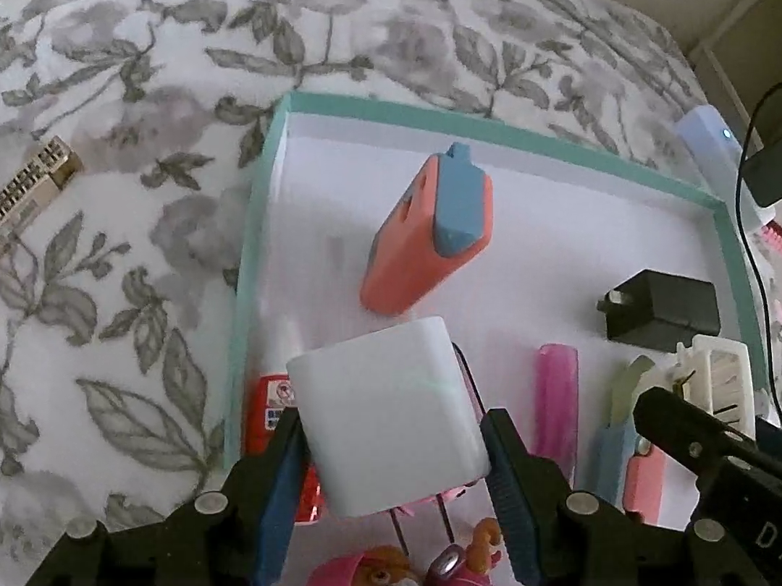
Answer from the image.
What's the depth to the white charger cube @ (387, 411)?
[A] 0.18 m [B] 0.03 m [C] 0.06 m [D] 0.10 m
[D]
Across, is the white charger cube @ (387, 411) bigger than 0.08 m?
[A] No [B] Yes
[A]
